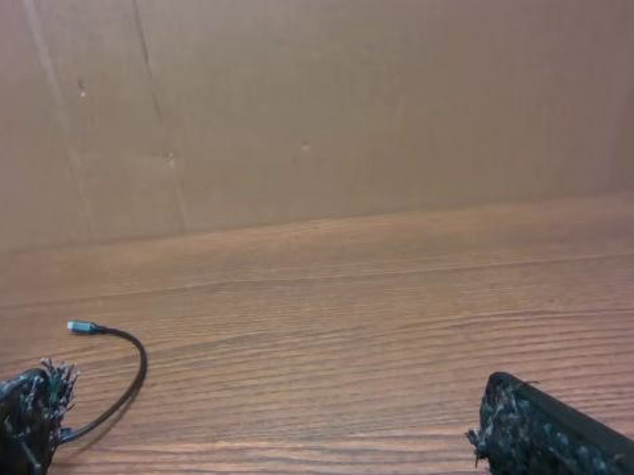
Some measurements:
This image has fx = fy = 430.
> Can the camera see the cardboard wall right now? Reply YES or NO.
YES
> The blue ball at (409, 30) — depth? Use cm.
Not visible
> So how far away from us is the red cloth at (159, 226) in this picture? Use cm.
Not in this picture
> Can you see whether pixel (398, 108) or pixel (328, 437) is farther from the camera?
pixel (398, 108)
